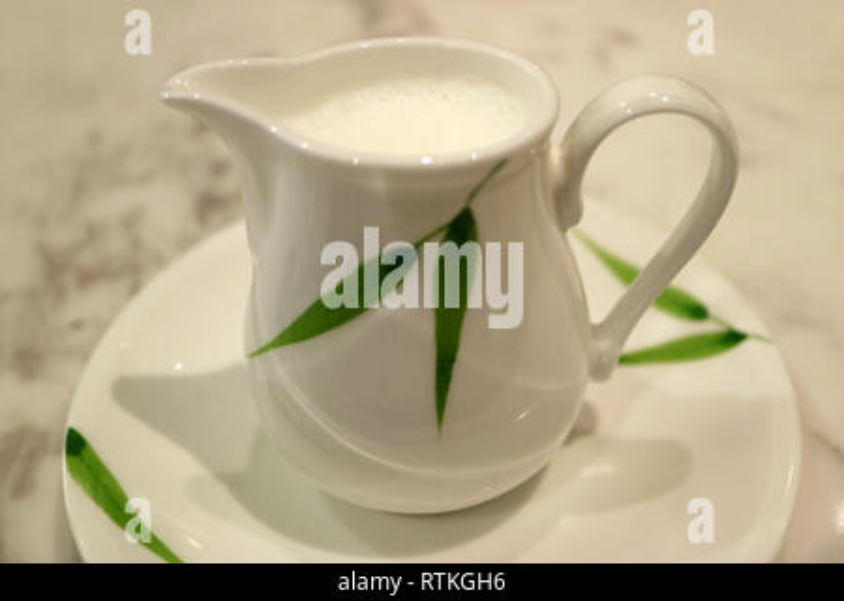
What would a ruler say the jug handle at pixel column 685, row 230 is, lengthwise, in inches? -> Somewhere around 2.3 inches.
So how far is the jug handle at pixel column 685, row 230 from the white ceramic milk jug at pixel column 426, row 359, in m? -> I'd say 0.060 meters.
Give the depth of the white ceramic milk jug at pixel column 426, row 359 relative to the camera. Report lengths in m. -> The white ceramic milk jug at pixel column 426, row 359 sits about 0.231 meters away.
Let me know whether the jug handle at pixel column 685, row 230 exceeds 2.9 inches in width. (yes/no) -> no
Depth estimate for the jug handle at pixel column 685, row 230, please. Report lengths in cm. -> Maybe 25.0 centimeters.
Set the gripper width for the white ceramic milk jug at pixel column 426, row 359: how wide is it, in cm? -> Probably around 8.3 centimeters.
